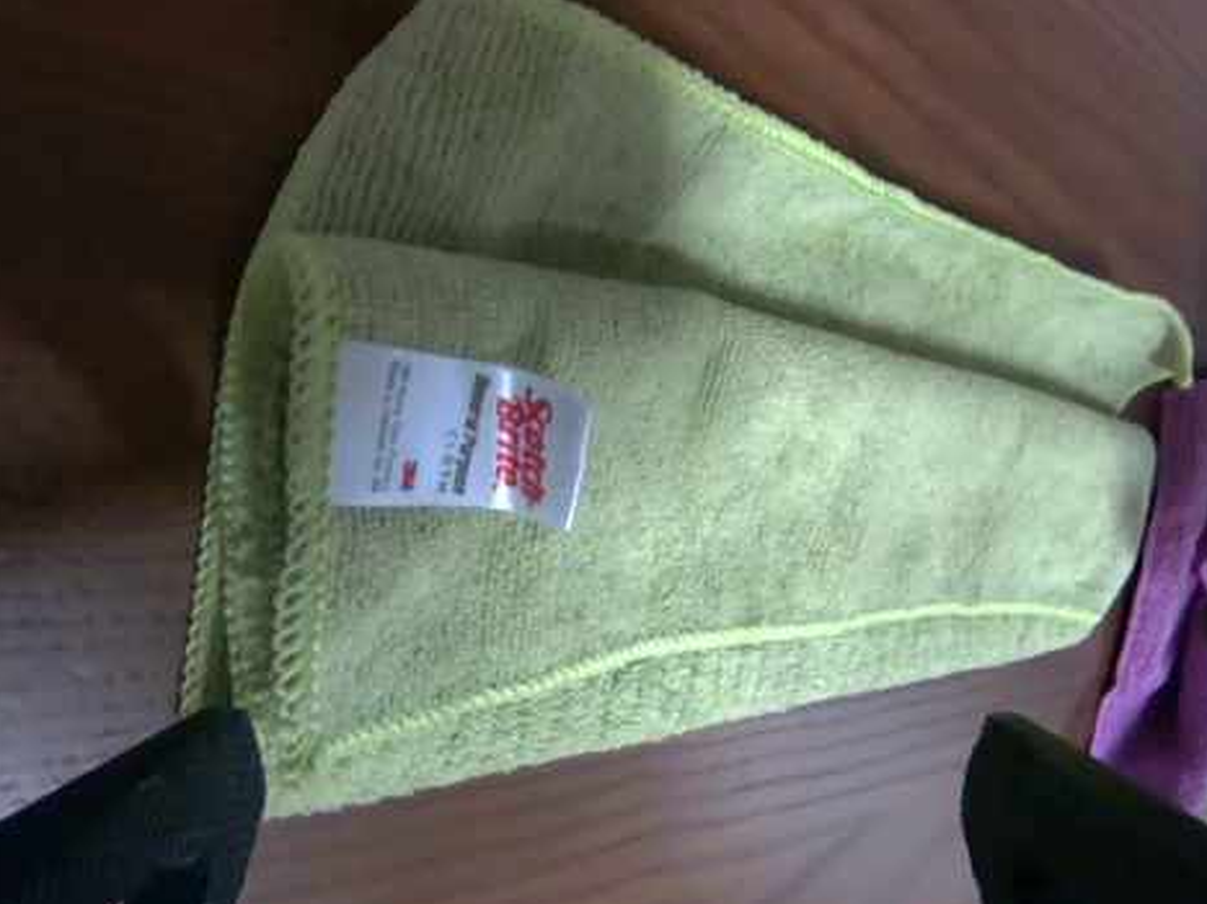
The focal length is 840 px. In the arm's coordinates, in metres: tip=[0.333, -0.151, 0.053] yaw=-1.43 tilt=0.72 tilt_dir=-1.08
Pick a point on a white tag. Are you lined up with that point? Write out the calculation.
White tag: pixel (458, 430)
Spot straight below the gripper: (425, 630)
Error right in the image ≈ 0.004 m
Error up in the image ≈ 0.031 m
Image right, in the arm's axes = (cos(yaw), sin(yaw)) = (cos(-1.43), sin(-1.43)) = (0.140, -0.990)
Image up, in the arm's axes = (-sin(yaw), cos(yaw)) = (0.990, 0.140)
Move = error right · image right + error up · image up = 0.004 · (0.140, -0.990) + 0.031 · (0.990, 0.140) = (0.031, 0.000) m
Goal = tip + move = (0.333, -0.151) + (0.031, 0.000) = (0.364, -0.151) m
Length of the move = √(0.031² + 0.000²) = 0.031 m
Lined up (within 0.02 m)? 0.031 ≥ 0.02, so no
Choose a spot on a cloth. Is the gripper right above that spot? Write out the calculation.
Cloth: pixel (867, 489)
Spot straight below the gripper: (425, 630)
Error right in the image ≈ 0.119 m
Error up in the image ≈ 0.002 m
Image right, in the arm's axes = (cos(yaw), sin(yaw)) = (cos(-1.43), sin(-1.43)) = (0.140, -0.990)
Image up, in the arm's axes = (-sin(yaw), cos(yaw)) = (0.990, 0.140)
Move = error right · image right + error up · image up = 0.119 · (0.140, -0.990) + 0.002 · (0.990, 0.140) = (0.019, -0.118) m
Goal = tip + move = (0.333, -0.151) + (0.019, -0.118) = (0.352, -0.269) m
Length of the move = √(0.019² + (-0.118)²) = 0.120 m
Lined up (within 0.02 m)? 0.120 ≥ 0.02, so no
